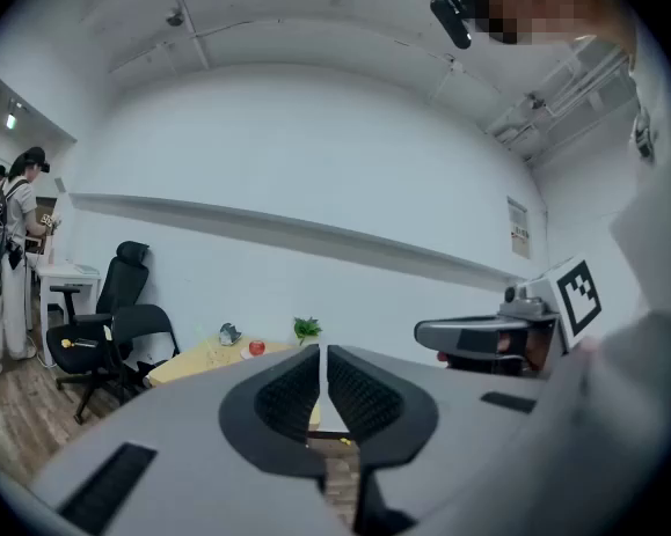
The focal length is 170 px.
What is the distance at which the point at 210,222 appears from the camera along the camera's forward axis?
1.012m

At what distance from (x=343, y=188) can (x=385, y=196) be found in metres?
0.264

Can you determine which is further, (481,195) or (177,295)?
(481,195)

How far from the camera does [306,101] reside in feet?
3.205

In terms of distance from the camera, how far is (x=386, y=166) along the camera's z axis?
102.1 cm

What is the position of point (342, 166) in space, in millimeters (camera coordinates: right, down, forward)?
(49, -631, 983)

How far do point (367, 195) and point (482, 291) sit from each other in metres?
1.304

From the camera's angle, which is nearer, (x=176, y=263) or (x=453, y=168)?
(x=176, y=263)

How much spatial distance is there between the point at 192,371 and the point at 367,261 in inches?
43.28

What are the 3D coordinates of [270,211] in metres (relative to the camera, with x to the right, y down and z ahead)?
(-0.367, -0.322, 0.920)

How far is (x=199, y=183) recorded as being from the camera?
86.7 centimetres

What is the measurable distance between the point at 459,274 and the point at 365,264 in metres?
0.811

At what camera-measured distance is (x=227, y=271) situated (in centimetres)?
101.5

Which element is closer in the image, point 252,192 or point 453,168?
point 252,192

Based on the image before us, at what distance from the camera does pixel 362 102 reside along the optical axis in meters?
1.015

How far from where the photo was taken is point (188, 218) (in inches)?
38.88

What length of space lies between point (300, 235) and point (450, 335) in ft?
3.424

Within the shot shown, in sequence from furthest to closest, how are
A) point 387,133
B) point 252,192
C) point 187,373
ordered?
point 387,133
point 252,192
point 187,373

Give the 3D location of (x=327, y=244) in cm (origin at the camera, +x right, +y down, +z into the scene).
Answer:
(-5.2, -15.0, 111.6)

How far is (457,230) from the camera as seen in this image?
42.90 inches

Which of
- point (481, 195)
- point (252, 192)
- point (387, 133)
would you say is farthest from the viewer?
point (481, 195)

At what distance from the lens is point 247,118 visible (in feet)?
3.076

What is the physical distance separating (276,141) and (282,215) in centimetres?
54.3
